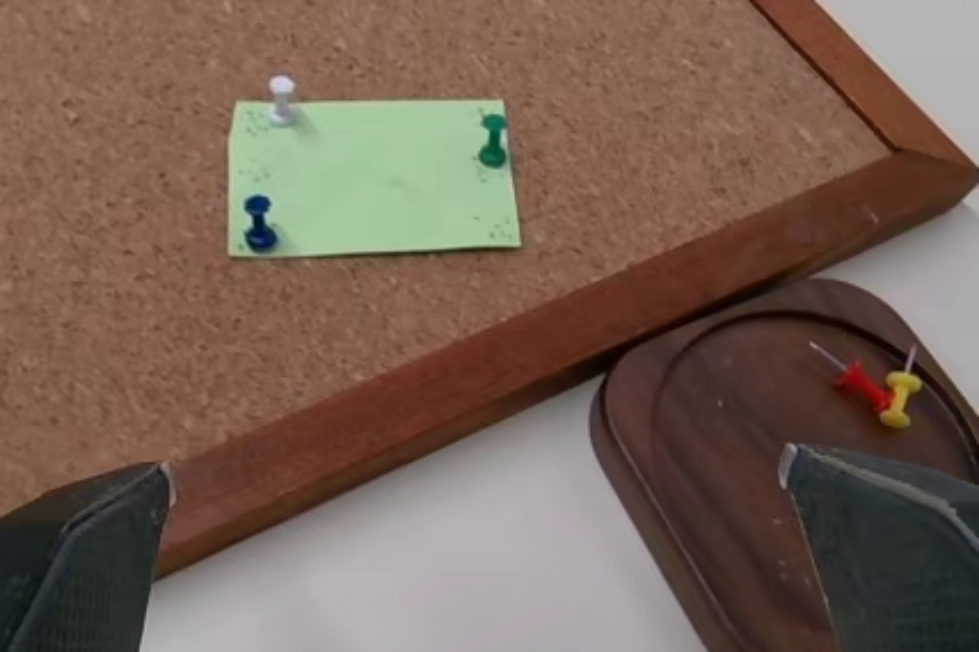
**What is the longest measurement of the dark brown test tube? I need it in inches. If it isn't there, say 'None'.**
None

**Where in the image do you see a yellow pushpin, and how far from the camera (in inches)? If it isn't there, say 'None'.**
(895, 401), 8.4 inches

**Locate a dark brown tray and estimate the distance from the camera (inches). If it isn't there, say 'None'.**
(751, 527), 7.9 inches

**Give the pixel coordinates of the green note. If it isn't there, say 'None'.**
(371, 175)

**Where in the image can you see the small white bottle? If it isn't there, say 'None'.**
None

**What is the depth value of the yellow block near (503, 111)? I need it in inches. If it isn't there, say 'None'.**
None

